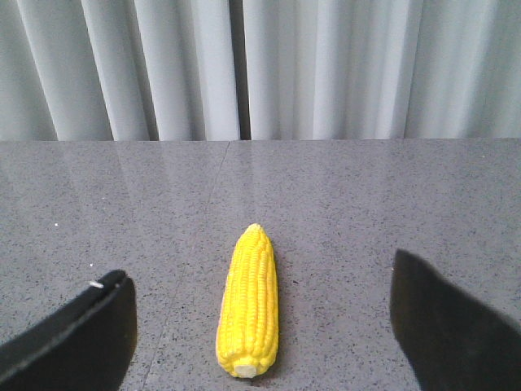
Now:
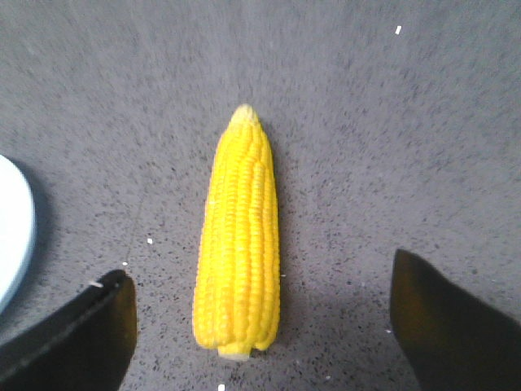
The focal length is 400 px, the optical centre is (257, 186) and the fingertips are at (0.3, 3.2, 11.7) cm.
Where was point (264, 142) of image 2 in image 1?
[268, 242]
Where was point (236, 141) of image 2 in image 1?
[249, 238]
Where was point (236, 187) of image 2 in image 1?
[248, 263]
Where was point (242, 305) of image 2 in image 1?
[252, 326]
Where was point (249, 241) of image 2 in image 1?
[257, 292]
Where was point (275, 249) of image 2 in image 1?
[275, 302]
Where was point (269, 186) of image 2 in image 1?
[271, 265]
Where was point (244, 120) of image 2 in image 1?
[254, 229]
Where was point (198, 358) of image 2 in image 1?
[216, 387]
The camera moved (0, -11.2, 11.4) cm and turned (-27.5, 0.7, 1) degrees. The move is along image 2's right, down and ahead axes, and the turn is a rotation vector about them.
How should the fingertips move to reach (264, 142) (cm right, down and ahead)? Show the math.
Same point in image 1: (268, 242)
Lens distortion: small
Without the rotation = (268, 242) rotated by (27.5, -0.7, -1) degrees = (263, 44)
Shift in y = 44 - 142 = -98 px
Pixels from centre = 44 - 186 = -142 px
Depth = (focal length * move down - pixels from centre * move ahead) / shift = (400 * (-11.2) - (-142) * 11.4) / (-98) = (-4480 - (-1618.8)) / (-98) = -2861.2 / (-98) = 29.2 cm
Right of the camera = (x - centre x) * depth / focal length = (264 - 257) * 29.2 / 400 = 0.5 cm
Down from the camera = (y - centre y) * depth / focal length = (142 - 186) * 29.2 / 400 = -3.2 cm
From the fingertips = (right, down, depth) - fingertips = (0.5, -3.2, 29.2) - (0.3, 3.2, 11.7) = (0.2, -6.4, 17.5) cm
Would the fingertips close on that exact spot? no
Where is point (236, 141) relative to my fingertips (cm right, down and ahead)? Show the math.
Same point in image 1: (249, 238)
Lens distortion: small
Without the rotation = (249, 238) rotated by (27.5, -0.7, -1) degrees = (243, 40)
Shift in y = 40 - 141 = -101 px
Pixels from centre = 40 - 186 = -146 px
Depth = (focal length * move down - pixels from centre * move ahead) / shift = (400 * (-11.2) - (-146) * 11.4) / (-101) = (-4480 - (-1664.4)) / (-101) = -2815.6 / (-101) = 27.9 cm
Right of the camera = (x - centre x) * depth / focal length = (236 - 257) * 27.9 / 400 = -1.5 cm
Down from the camera = (y - centre y) * depth / focal length = (141 - 186) * 27.9 / 400 = -3.1 cm
From the fingertips = (right, down, depth) - fingertips = (-1.5, -3.1, 27.9) - (0.3, 3.2, 11.7) = (-1.8, -6.3, 16.2) cm
Would the fingertips close on that exact spot? no
